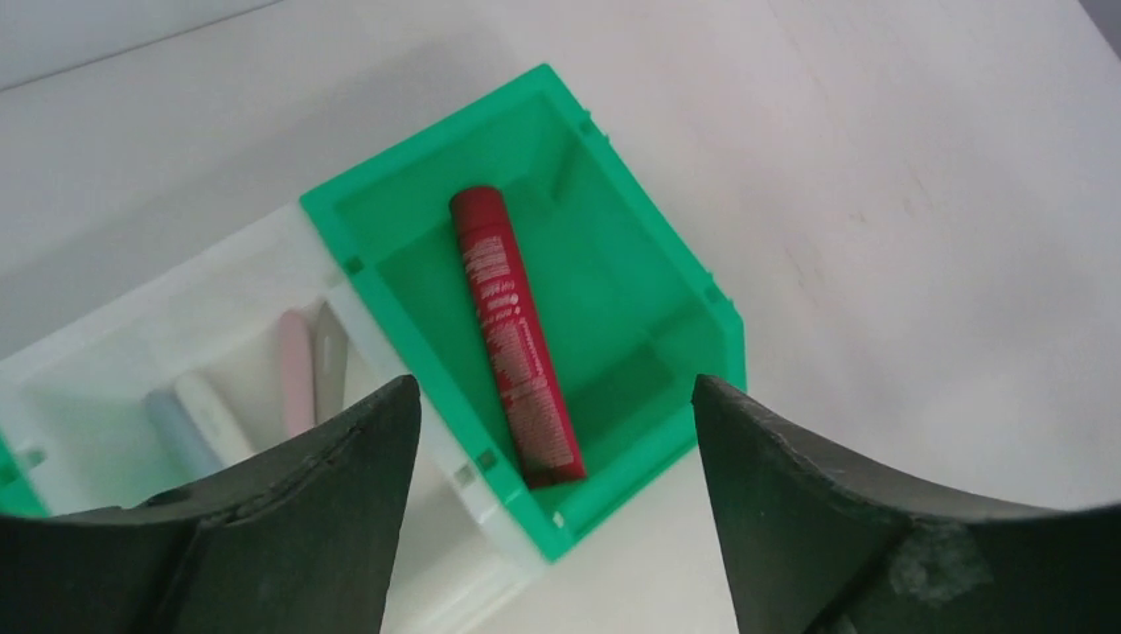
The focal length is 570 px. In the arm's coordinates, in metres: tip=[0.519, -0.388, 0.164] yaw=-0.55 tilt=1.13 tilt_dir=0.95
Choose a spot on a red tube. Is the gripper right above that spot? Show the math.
Red tube: at (534, 408)
Going straight down, the gripper lands at: (522, 417)
Gap right in the image: about 0.006 m
Gap up in the image: about 0.004 m
Image right, in the arm's axes = (cos(yaw), sin(yaw)) = (cos(-0.55), sin(-0.55)) = (0.853, -0.523)
Image up, in the arm's axes = (-sin(yaw), cos(yaw)) = (0.523, 0.853)
Move = gap right * image right + gap up * image up = 0.006 * (0.853, -0.523) + 0.004 * (0.523, 0.853) = (0.007, 0.000) m
Target = tip + move = (0.519, -0.388) + (0.007, 0.000) = (0.526, -0.388) m
Length of the move = sqrt(0.007^2 + 0.000^2) = 0.007 m
Lined up (within 0.02 m)? 0.007 < 0.02, so yes
